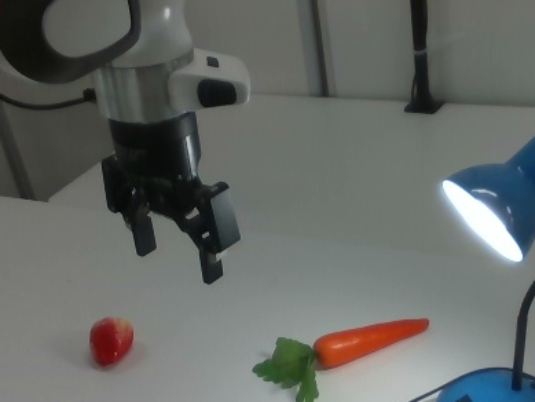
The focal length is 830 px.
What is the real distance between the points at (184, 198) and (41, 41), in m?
0.205
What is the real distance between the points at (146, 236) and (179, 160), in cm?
13.4
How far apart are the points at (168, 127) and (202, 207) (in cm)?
7.5
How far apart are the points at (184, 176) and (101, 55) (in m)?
0.150
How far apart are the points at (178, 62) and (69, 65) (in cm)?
10.7
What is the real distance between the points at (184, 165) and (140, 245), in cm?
13.3
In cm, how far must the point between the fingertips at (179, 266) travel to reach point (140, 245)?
4.6
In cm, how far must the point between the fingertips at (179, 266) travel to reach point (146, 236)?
4.8
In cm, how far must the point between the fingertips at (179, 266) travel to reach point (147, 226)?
5.3
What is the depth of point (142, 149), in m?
0.715
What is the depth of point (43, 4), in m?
0.572
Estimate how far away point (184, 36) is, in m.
0.690
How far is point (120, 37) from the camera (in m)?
0.620
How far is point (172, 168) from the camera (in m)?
0.730
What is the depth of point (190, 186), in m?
0.751
